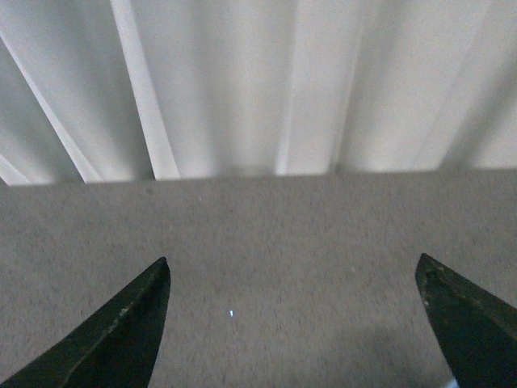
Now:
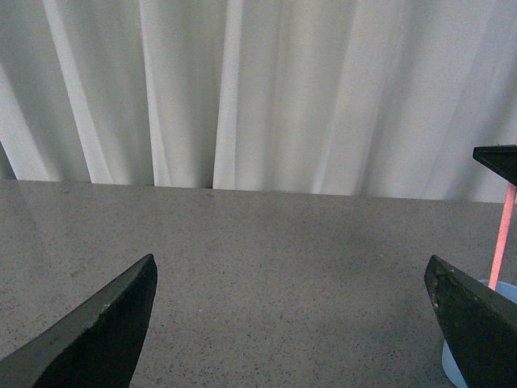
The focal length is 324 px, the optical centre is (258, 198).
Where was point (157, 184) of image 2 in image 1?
[86, 181]
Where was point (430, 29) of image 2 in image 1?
out of view
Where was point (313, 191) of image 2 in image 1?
[276, 172]
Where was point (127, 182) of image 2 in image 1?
[49, 180]
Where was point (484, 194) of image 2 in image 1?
[490, 155]
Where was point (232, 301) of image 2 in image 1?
[167, 363]
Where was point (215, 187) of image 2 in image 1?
[157, 179]
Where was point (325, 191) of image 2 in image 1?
[292, 170]
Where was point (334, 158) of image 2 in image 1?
[298, 136]
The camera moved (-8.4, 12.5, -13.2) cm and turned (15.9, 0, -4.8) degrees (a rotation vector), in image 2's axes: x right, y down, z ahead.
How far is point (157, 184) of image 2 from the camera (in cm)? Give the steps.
In image 1: (86, 181)
Lens distortion: small
Without the rotation = (86, 181) rotated by (-15.9, 0, 4.8) degrees = (81, 257)
Parallax in x = 81 - 157 = -76 px
Pixels from centre = 81 - 258 = -177 px
Depth = (focal length · move right - pixels from centre · move ahead) / parallax = (324 · (-8.4) - (-177) · (-13.2)) / (-76) = (-2721.6 - 2336.4) / (-76) = -5058 / (-76) = 66.6 cm
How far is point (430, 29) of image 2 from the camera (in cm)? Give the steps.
In image 1: out of view, so can't triangulate
Depth by eye ≈ 49.3 cm
